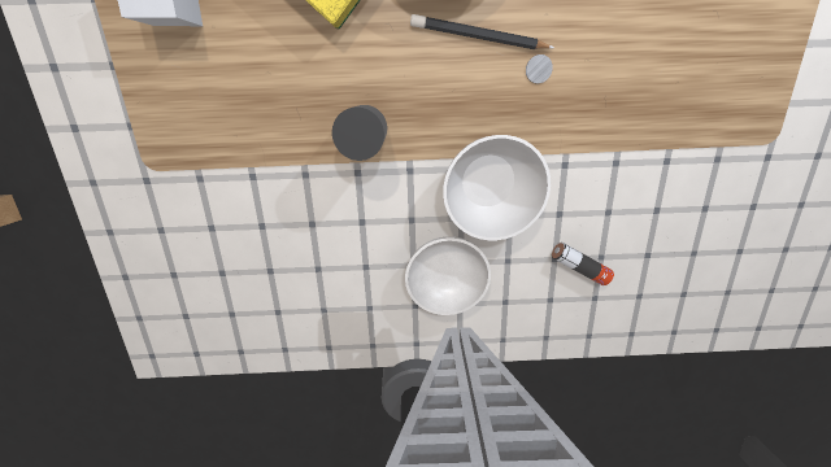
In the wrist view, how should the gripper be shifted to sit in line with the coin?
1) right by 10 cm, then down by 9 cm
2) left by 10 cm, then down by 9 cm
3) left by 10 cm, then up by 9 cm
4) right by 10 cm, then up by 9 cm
4
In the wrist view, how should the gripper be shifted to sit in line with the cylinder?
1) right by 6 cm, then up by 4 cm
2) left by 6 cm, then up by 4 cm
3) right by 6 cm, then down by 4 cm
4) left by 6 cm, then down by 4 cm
2
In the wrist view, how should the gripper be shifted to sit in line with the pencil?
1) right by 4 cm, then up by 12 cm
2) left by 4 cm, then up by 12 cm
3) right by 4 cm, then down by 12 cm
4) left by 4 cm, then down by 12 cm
1
